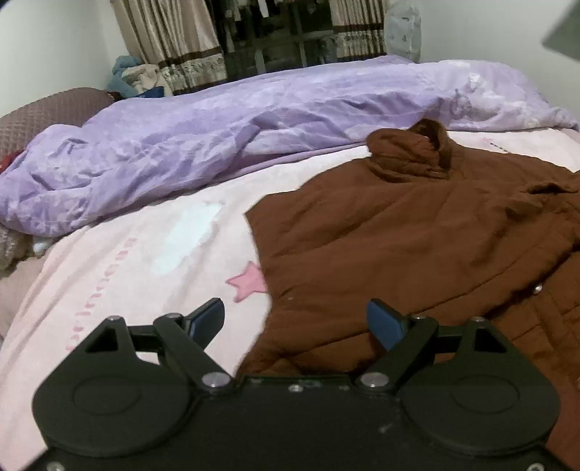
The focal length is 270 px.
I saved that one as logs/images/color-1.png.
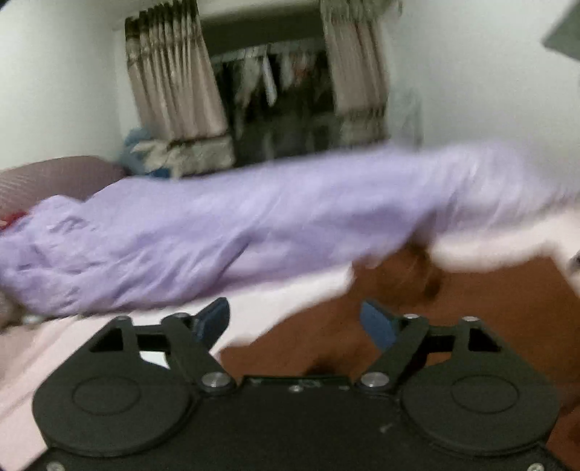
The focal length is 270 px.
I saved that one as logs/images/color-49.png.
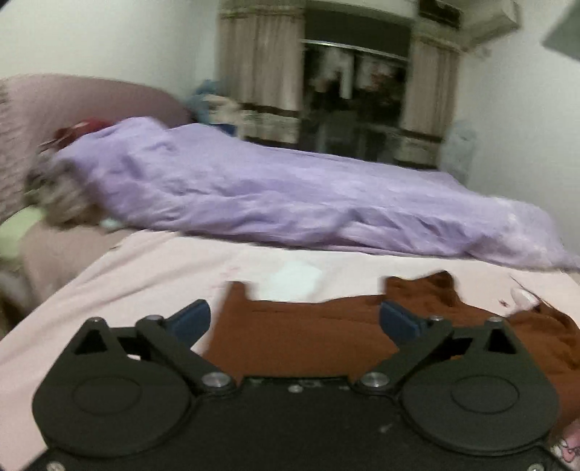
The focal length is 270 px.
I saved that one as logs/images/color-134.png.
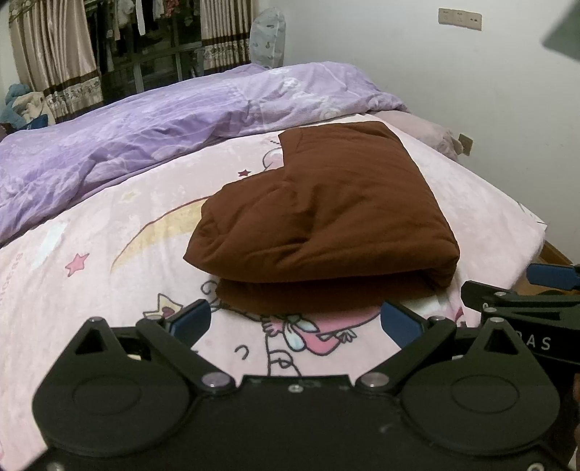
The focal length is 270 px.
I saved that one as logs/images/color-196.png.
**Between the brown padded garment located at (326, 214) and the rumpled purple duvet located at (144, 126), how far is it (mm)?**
639

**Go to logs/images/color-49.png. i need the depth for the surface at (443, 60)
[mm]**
1531

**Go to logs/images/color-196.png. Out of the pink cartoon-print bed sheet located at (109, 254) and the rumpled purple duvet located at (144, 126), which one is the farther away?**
rumpled purple duvet

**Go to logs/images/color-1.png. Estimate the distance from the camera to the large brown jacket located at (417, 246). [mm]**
204

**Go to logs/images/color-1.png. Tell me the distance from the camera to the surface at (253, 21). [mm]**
2318

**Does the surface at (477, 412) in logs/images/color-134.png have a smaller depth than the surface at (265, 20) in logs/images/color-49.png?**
yep

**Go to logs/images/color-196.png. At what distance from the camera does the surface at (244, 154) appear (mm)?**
588

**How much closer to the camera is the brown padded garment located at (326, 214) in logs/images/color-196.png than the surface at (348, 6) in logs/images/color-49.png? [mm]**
1691

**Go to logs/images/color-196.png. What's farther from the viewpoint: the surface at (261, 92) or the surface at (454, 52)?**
surface at (454, 52)

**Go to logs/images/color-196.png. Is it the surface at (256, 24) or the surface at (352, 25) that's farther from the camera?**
surface at (256, 24)

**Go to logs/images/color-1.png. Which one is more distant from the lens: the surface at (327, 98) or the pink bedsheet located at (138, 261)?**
surface at (327, 98)

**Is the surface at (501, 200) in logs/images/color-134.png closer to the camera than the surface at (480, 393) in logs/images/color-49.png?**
nope

